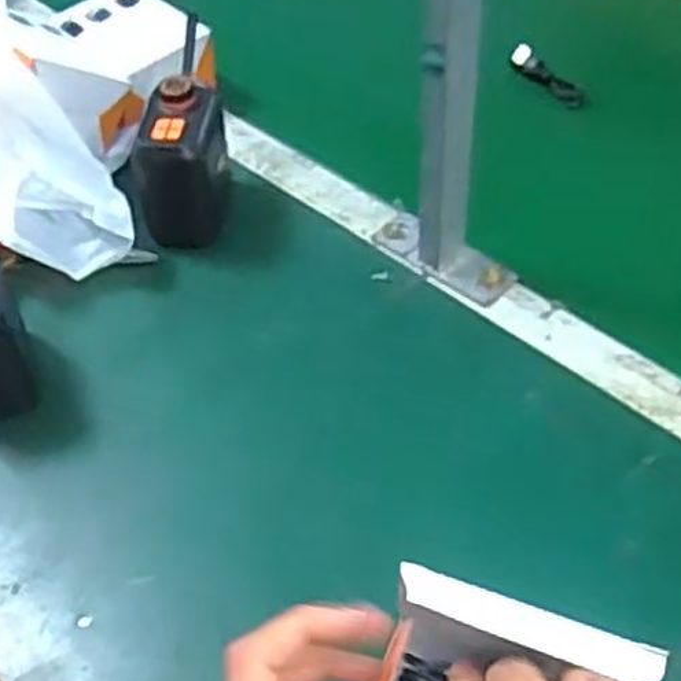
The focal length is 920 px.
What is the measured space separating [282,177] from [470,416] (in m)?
0.265

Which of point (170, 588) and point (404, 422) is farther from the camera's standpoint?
point (404, 422)

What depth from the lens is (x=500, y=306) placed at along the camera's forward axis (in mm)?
660

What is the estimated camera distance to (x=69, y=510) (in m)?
0.552

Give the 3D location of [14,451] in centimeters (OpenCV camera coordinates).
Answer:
(-21.1, 7.2, 57.9)

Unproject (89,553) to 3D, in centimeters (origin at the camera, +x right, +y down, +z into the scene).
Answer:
(-14.9, 12.7, 52.9)

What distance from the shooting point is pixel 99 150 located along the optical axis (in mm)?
748

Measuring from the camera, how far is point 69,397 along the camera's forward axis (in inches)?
24.00

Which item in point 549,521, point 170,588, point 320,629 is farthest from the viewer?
point 549,521

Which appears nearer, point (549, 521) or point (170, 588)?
point (170, 588)

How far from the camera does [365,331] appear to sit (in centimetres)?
66.1

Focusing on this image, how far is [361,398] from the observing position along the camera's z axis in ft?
2.069

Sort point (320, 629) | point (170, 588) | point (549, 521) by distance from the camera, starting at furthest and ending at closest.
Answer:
point (549, 521) > point (170, 588) > point (320, 629)

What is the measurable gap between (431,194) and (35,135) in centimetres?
28.0

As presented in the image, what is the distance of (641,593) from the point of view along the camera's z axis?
0.543m

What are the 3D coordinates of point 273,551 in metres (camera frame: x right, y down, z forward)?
(-0.041, 0.130, 0.555)

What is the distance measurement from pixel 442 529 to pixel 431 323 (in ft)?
0.503

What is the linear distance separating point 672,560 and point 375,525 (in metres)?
0.176

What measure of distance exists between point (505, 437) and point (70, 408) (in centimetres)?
28.7

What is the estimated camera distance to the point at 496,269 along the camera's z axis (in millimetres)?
677

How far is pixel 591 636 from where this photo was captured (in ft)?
1.051

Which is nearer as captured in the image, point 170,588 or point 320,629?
point 320,629

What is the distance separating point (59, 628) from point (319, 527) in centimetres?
16.9
